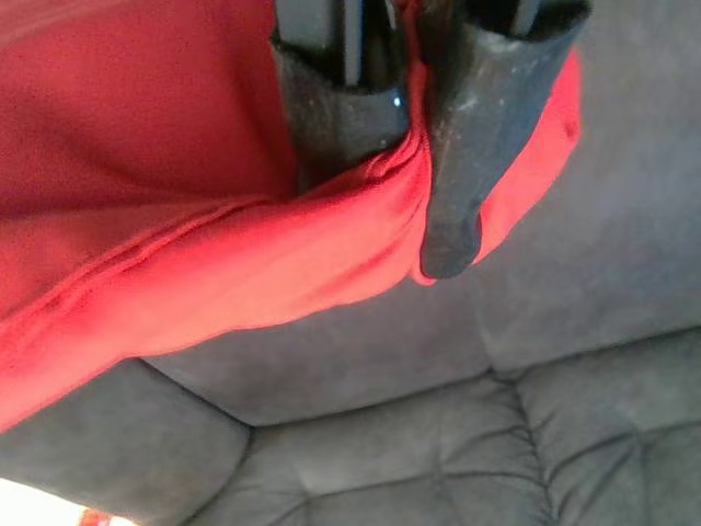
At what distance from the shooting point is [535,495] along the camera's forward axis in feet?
2.11

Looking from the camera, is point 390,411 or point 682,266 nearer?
point 682,266

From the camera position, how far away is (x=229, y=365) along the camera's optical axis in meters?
0.62

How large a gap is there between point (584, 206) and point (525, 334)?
9.36 inches

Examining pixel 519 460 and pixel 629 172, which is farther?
pixel 519 460

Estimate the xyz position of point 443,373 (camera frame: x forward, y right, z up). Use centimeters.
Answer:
(68.7, 14.4, -17.2)

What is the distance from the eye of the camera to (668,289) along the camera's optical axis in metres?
0.52

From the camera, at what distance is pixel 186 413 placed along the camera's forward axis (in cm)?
68.9

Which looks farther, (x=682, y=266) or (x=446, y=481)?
(x=446, y=481)

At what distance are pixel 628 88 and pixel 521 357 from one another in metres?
0.43

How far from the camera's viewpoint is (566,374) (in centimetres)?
66.0

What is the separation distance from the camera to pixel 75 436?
1.872 feet

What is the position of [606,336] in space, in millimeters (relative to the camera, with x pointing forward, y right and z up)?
(611, 364, -102)

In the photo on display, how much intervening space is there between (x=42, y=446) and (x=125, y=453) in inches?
4.22

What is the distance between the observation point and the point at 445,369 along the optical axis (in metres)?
0.68

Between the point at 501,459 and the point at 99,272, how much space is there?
0.73 meters

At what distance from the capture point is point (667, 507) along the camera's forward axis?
56.6 cm

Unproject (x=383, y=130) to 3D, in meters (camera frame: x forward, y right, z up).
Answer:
(0.057, 0.004, 0.018)

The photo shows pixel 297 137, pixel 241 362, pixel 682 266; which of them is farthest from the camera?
pixel 241 362

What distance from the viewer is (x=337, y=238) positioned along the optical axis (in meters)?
0.06

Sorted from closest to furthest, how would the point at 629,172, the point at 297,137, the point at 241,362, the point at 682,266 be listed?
the point at 297,137
the point at 629,172
the point at 682,266
the point at 241,362

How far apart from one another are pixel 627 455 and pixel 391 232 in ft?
2.35

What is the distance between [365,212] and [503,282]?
0.49m
